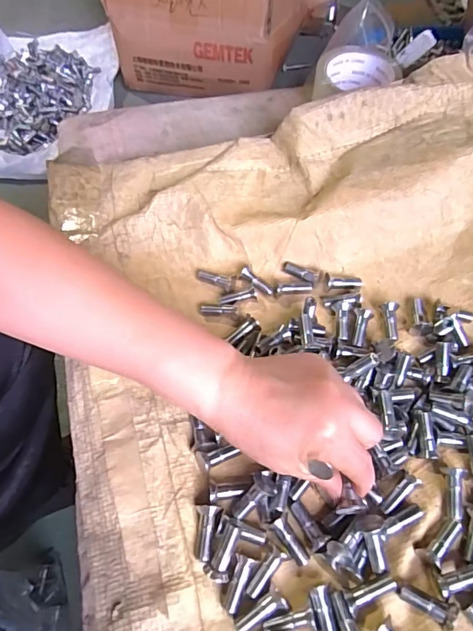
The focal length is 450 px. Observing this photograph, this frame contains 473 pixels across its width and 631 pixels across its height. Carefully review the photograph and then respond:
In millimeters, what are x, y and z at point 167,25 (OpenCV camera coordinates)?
(-144, -619, 979)

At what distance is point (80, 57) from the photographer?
1.154 m

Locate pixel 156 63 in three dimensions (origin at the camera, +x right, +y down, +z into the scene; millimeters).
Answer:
(-177, -566, 1031)

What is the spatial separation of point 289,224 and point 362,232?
0.073m

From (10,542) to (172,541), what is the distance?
404mm

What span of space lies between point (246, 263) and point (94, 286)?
19.8cm

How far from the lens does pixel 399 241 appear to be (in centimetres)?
42.7

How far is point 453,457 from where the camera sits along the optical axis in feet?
1.096

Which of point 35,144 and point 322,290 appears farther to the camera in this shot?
point 35,144

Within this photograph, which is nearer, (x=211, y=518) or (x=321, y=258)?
(x=211, y=518)

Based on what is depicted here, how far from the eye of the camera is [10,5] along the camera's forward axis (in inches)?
53.66

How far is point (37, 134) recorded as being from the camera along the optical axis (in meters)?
0.998

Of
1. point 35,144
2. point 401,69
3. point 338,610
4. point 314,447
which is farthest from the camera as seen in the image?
point 35,144

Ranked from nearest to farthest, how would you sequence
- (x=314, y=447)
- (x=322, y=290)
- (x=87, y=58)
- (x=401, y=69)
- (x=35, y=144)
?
(x=314, y=447)
(x=322, y=290)
(x=401, y=69)
(x=35, y=144)
(x=87, y=58)

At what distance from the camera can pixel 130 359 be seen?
0.267 metres

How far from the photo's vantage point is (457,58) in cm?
48.9

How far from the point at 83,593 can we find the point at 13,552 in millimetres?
340

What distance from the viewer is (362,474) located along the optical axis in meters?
0.267

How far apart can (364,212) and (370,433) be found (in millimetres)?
233

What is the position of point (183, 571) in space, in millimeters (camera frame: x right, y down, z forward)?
(-35, 172, 301)

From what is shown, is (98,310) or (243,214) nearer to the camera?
(98,310)

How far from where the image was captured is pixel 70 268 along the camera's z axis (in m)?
0.268

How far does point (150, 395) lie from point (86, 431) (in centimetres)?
5.4
